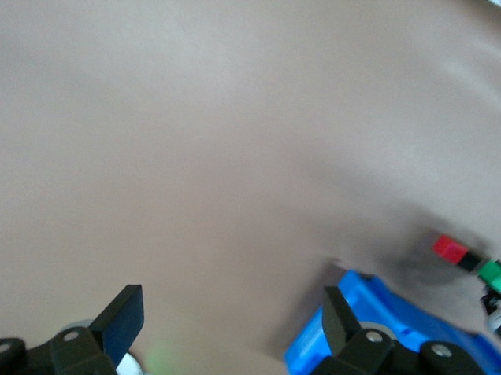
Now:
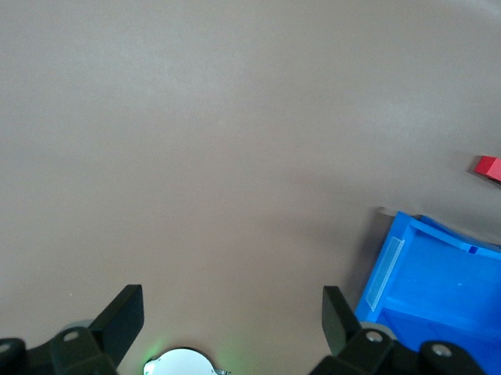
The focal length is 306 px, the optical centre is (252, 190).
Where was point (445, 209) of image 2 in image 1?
[397, 275]
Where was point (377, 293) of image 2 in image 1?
[309, 342]
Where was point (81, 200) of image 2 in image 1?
[38, 181]
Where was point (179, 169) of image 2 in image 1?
[144, 175]
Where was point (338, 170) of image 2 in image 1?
[302, 214]
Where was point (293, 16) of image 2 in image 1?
[291, 50]
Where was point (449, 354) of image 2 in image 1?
on the gripper
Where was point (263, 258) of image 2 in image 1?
[209, 279]
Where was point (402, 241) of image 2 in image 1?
hidden
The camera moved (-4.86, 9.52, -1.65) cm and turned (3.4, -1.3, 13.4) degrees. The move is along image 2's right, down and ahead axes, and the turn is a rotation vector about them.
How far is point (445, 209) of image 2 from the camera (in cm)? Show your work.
Same point in image 1: (397, 275)
Lens distortion: small
Without the rotation = (397, 275) rotated by (-3.4, 1.3, -13.4) degrees = (426, 258)
Shift in y = 258 - 209 = 49 px
Pixels from centre = 258 - 190 = 68 px
Depth = (focal length * move down - pixels from centre * move ahead) / shift = (306 * 9.52 - 68 * (-1.65)) / 49 = (2913.12 - (-112.2)) / 49 = 3025.32 / 49 = 61.7 cm
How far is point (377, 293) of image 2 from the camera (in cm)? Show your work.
Same point in image 1: (309, 342)
Lens distortion: small
Without the rotation = (309, 342) rotated by (-3.4, 1.3, -13.4) degrees = (355, 347)
Shift in y = 347 - 293 = 54 px
Pixels from centre = 347 - 190 = 157 px
Depth = (focal length * move down - pixels from centre * move ahead) / shift = (306 * 9.52 - 157 * (-1.65)) / 54 = (2913.12 - (-259.05)) / 54 = 3172.17 / 54 = 58.7 cm
